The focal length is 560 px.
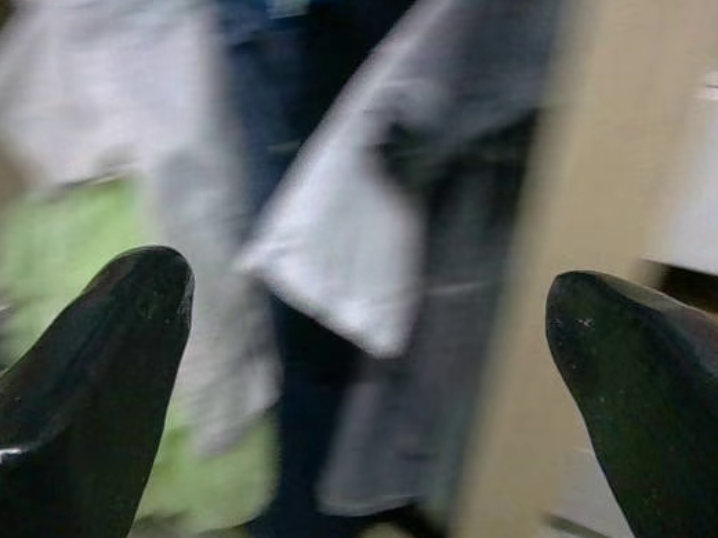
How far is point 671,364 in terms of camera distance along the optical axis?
0.07 meters

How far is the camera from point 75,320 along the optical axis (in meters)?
0.07

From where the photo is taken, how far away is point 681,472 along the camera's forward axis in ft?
0.23

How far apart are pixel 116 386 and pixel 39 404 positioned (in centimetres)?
1.1

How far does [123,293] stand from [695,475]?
7.5 cm

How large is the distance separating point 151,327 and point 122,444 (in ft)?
0.05

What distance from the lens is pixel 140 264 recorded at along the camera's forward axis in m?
0.09

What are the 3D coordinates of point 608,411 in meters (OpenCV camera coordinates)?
(0.037, 0.021, 0.087)

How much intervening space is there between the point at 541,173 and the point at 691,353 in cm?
17.7

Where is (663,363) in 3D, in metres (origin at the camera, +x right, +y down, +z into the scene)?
(0.038, 0.012, 0.072)

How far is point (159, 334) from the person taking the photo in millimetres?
84

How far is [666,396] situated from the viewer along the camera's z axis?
0.237 ft

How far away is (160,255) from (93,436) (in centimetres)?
3.4

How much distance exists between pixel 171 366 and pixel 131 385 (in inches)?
0.75

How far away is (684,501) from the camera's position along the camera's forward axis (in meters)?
0.07

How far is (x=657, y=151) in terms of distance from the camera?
21.6 cm

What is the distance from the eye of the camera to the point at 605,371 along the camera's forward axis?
0.09m

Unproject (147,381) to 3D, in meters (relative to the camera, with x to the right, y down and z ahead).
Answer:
(-0.030, 0.016, 0.080)
